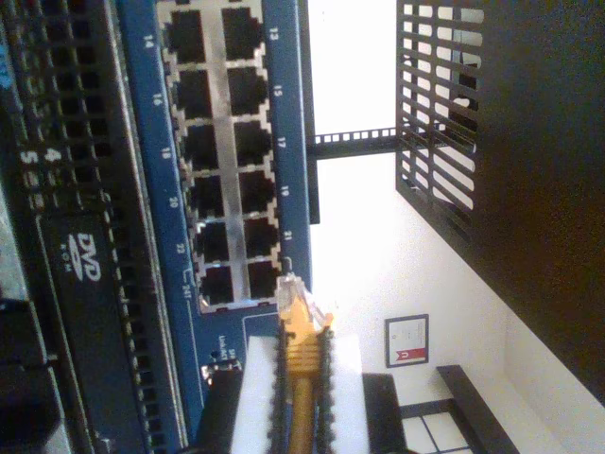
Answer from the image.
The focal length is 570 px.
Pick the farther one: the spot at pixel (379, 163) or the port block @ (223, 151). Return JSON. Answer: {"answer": "spot at pixel (379, 163)"}
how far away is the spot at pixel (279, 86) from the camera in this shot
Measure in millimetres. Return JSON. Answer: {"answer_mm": 153}
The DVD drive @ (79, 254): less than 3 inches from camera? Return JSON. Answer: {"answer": false}
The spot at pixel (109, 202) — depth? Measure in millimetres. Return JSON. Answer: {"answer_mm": 145}
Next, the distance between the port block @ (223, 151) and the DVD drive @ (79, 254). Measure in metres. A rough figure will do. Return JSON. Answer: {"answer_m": 0.05}
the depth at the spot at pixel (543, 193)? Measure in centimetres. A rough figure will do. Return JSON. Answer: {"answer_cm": 33}
